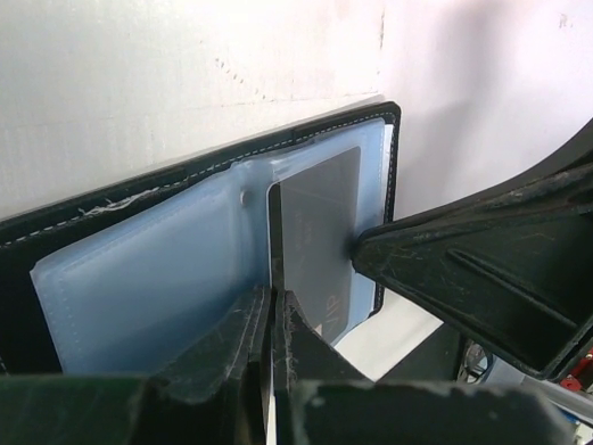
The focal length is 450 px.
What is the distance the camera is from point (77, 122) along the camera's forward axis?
0.10m

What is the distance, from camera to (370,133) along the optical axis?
0.563ft

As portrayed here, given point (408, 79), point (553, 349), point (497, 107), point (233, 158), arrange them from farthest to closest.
point (497, 107) > point (408, 79) > point (553, 349) > point (233, 158)

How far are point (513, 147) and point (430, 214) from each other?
0.626 ft

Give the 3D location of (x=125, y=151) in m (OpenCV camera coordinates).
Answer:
(-0.042, -0.017, 0.109)

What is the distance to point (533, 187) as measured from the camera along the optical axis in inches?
6.22

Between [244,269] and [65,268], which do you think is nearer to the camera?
[65,268]

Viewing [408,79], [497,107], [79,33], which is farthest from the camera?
[497,107]

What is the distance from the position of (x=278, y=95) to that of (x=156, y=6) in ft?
0.15

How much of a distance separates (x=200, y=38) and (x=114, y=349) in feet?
0.27

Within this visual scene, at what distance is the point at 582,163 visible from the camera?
0.541 feet

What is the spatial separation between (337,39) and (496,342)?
12.2cm

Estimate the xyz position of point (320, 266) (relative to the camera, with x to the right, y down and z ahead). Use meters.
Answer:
(0.009, 0.017, 0.169)

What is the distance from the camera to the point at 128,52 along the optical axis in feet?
0.34

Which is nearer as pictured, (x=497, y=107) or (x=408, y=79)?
(x=408, y=79)

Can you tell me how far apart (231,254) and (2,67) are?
7.2 cm

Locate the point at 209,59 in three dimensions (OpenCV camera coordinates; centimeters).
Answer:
(-2.3, -4.3, 12.0)

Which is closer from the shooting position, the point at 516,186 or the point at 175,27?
the point at 175,27

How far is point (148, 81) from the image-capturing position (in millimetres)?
108

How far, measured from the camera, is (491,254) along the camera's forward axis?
156mm

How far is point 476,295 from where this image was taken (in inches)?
6.36

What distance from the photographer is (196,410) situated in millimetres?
41

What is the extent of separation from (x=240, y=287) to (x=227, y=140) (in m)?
0.05
